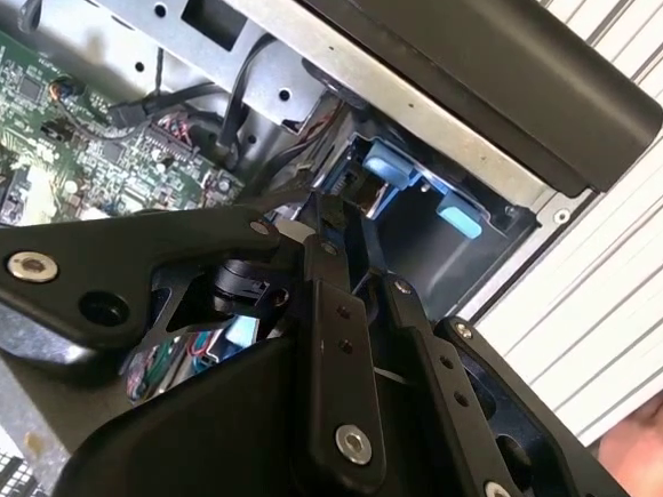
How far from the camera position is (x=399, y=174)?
0.151 meters

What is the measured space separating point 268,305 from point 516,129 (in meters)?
0.089

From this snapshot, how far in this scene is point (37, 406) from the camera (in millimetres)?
60

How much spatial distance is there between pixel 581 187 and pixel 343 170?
0.251ft

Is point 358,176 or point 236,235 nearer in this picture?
point 236,235

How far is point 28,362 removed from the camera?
0.207 ft

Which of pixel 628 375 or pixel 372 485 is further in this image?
pixel 628 375

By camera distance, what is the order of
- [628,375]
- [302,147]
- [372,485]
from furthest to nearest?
[628,375], [302,147], [372,485]

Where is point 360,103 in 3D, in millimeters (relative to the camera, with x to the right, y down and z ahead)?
(10, -52, 162)

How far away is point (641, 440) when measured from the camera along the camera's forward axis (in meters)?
0.541

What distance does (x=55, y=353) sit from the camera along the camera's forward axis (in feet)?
0.204

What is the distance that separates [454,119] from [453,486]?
10.0cm

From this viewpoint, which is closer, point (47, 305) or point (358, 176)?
point (47, 305)

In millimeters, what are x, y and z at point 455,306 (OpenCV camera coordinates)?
(47, 22, 172)

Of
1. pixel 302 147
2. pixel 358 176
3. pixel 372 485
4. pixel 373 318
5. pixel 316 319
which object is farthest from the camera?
pixel 302 147

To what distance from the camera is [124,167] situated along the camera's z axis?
295mm

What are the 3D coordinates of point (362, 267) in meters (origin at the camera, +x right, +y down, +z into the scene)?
(0.009, 0.006, 0.131)

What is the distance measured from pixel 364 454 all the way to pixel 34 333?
4.9 cm

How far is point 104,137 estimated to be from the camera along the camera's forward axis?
11.12 inches

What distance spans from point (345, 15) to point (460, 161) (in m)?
0.054

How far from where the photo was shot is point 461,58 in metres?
0.125

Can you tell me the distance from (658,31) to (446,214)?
229mm

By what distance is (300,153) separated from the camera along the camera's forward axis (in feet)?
0.681
